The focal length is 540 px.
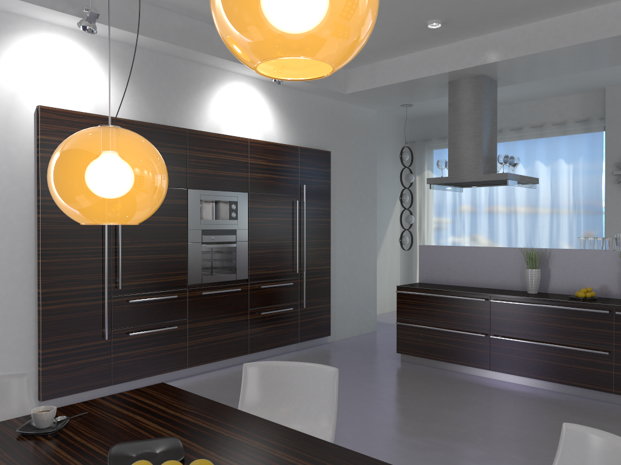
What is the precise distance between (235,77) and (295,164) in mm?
1250

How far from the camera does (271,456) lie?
67.9 inches

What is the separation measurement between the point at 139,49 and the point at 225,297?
8.51ft

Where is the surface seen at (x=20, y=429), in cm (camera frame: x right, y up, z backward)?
(-103, -70, -191)

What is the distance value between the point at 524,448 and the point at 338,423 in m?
1.33

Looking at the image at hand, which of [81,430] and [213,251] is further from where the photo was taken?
[213,251]

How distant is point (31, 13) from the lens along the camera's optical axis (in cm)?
423

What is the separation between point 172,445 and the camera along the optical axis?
178 cm

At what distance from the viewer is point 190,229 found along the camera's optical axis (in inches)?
213

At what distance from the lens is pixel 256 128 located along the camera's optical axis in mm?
6107

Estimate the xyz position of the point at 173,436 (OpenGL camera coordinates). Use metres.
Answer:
(-0.48, -0.72, -1.89)

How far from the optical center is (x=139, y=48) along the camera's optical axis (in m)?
5.03

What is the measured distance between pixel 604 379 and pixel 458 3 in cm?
352

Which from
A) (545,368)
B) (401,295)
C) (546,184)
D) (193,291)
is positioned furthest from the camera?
(546,184)

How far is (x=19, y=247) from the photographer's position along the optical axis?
14.0ft

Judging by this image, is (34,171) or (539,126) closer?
(34,171)

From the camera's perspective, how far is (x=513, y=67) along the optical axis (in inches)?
223

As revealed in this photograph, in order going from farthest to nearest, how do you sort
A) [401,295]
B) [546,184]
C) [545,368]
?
1. [546,184]
2. [401,295]
3. [545,368]

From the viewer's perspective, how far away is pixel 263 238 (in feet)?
20.1

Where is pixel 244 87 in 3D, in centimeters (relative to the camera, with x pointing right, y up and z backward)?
(-74, 161, -597)

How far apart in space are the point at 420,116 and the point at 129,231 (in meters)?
6.32

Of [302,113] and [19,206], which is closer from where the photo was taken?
[19,206]

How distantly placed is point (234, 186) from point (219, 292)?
44.9 inches
